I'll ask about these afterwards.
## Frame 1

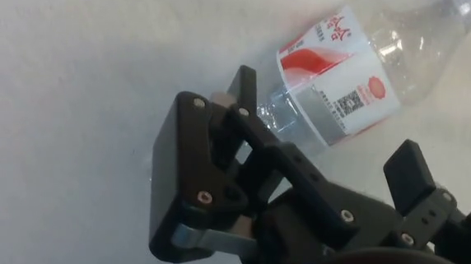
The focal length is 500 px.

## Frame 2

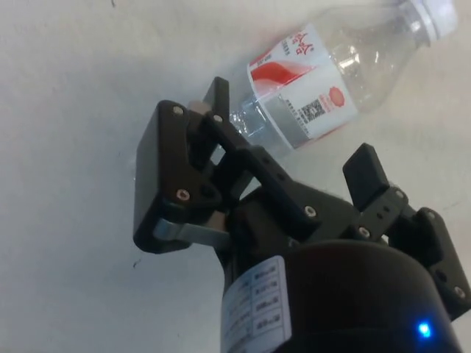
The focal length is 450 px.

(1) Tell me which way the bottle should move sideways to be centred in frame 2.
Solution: left
